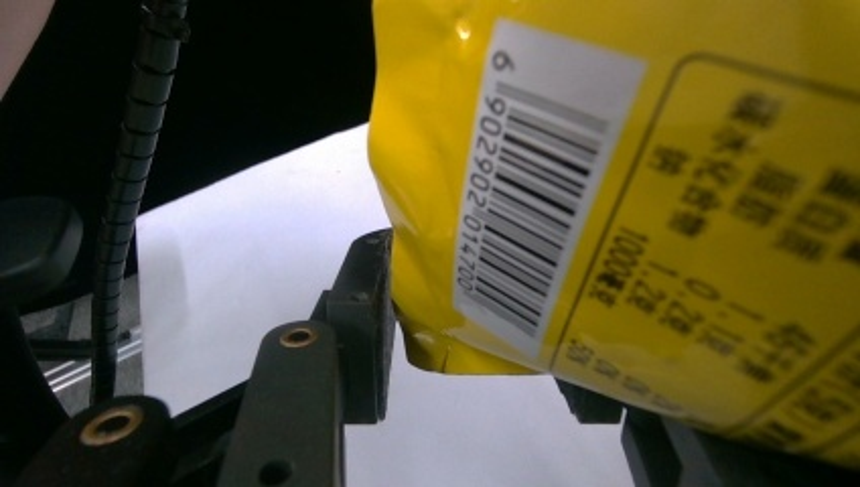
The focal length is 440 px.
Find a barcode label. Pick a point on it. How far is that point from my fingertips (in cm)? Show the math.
Where the fingertips would meet: at (464, 268), depth ≈ 11.2 cm
Barcode label: at (560, 86), depth ≈ 4.7 cm
Forward = object depth - fingertip depth = 4.7 - 11.2 = -6.5 cm
Right of the fingertips ≈ 0.5 cm
Down from the fingertips ≈ -2.3 cm
Total distance = √(forward² + right² + down²) = √((-6.5)² + 0.5² + (-2.3)²) = 6.9 cm
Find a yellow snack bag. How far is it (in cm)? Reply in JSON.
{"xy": [617, 138], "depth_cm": 4.6}
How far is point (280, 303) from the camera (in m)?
0.269
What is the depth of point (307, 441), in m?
0.053
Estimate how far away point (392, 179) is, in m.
0.069
